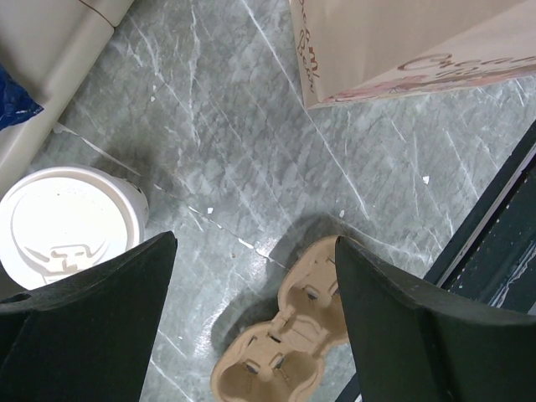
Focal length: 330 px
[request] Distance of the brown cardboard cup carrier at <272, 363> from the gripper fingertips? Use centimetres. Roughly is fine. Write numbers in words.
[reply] Twenty-eight centimetres
